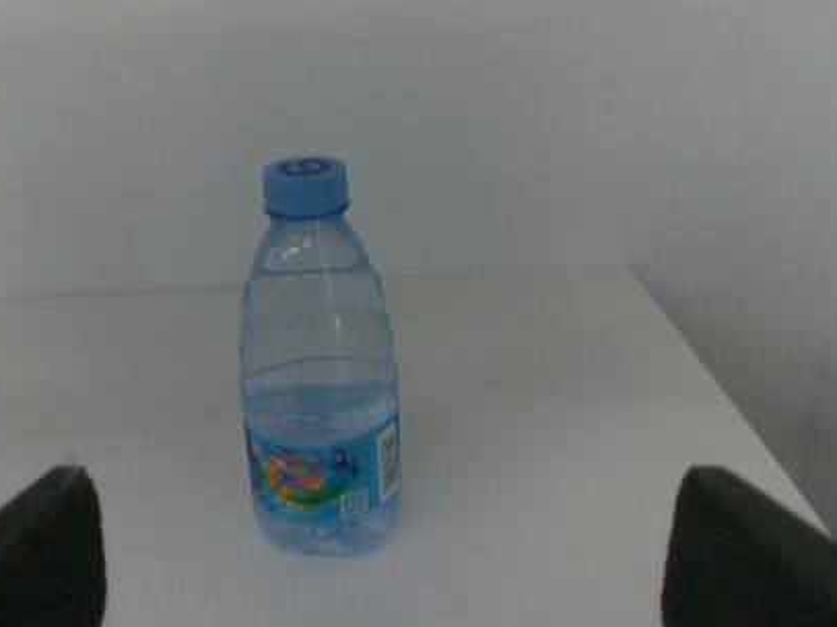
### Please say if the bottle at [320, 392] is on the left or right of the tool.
Left

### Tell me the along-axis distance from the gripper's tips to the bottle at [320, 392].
22.6 centimetres

